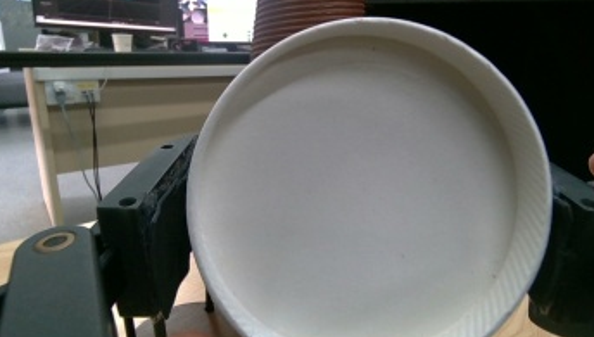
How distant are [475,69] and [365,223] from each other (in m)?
0.041

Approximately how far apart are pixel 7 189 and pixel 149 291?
243.6 cm

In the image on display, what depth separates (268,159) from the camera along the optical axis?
0.083 meters

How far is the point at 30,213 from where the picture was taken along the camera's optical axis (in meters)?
1.777

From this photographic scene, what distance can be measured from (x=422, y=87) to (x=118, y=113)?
60.91 inches

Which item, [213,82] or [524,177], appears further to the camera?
[213,82]

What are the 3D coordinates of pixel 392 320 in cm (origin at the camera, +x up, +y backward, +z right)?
(-3.2, -8.1, 2.0)

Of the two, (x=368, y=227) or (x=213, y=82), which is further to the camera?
(x=213, y=82)

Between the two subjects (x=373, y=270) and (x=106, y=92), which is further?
(x=106, y=92)

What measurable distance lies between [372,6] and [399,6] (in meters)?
0.109

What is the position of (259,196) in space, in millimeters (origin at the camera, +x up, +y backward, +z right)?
(-6, -84, -8)

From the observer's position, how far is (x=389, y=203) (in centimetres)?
8.3

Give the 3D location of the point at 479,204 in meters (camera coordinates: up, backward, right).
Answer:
(-0.008, -0.082, 0.040)

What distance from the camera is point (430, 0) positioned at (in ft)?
4.035

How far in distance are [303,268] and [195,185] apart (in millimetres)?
29

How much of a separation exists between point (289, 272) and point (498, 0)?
1.252 meters

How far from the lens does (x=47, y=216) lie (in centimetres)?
175.4

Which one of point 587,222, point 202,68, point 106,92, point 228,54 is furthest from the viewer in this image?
point 202,68

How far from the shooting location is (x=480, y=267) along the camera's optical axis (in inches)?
3.17

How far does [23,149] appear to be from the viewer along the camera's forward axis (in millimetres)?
2576

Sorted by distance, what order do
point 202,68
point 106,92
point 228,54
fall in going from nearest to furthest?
point 228,54, point 106,92, point 202,68

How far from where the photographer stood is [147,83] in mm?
1474

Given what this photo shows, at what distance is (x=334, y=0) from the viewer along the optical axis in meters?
0.222
